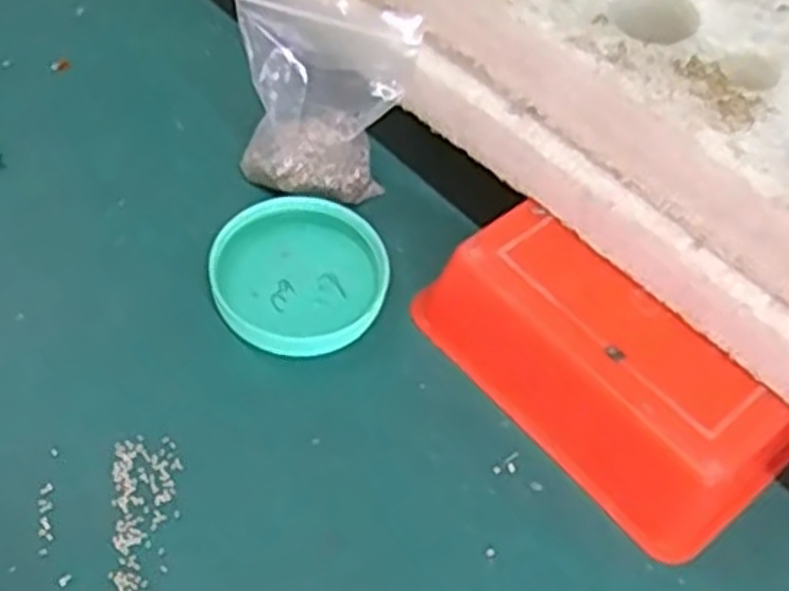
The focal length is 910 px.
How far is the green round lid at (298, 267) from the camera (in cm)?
35.1
